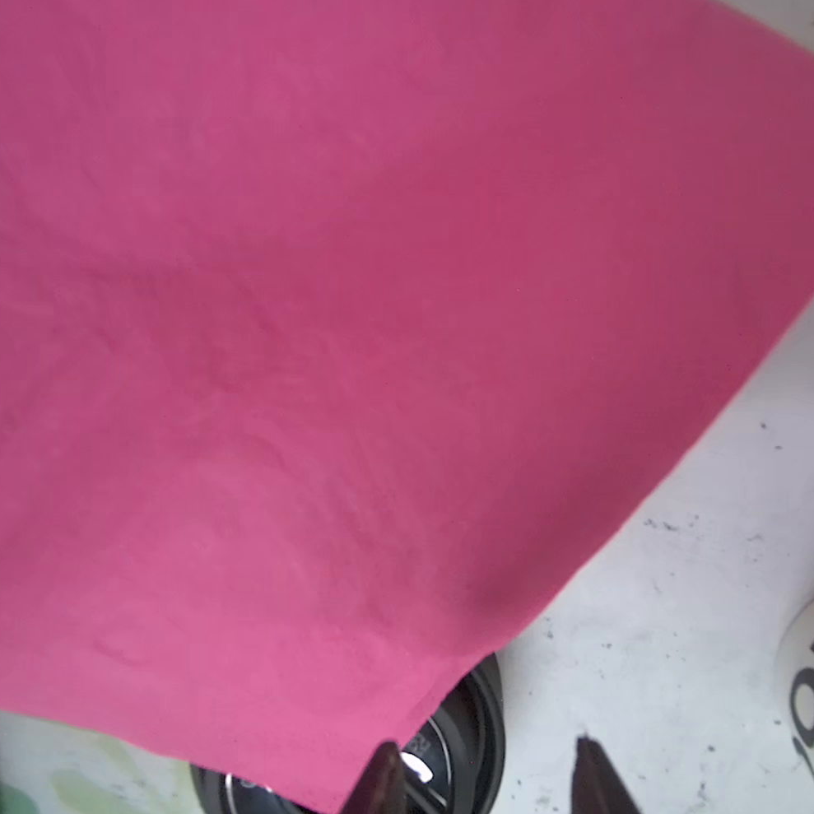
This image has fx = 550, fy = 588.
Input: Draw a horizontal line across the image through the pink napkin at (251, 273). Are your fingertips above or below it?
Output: below
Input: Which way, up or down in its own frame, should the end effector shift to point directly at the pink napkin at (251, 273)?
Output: up
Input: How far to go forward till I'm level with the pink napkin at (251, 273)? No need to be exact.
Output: 7 cm
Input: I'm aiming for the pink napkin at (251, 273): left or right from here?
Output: left
